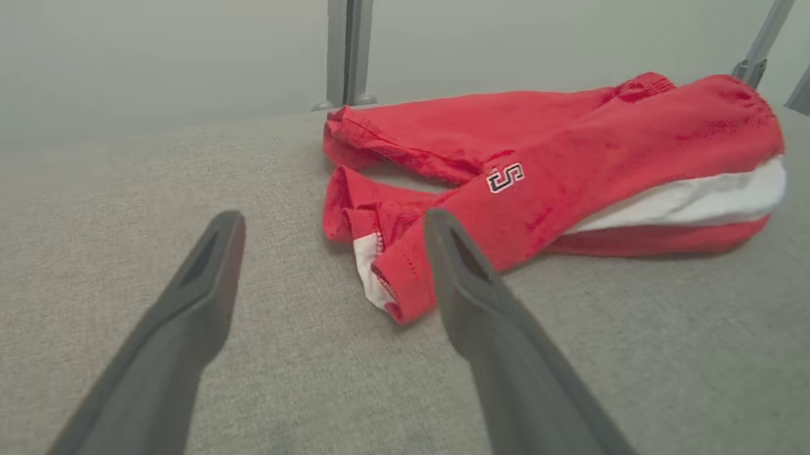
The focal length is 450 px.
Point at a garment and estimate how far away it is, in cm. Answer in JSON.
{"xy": [630, 168], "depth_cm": 22.1}
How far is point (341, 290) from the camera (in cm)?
20.7
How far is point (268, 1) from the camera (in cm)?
58.2
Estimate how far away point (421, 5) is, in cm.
67.3
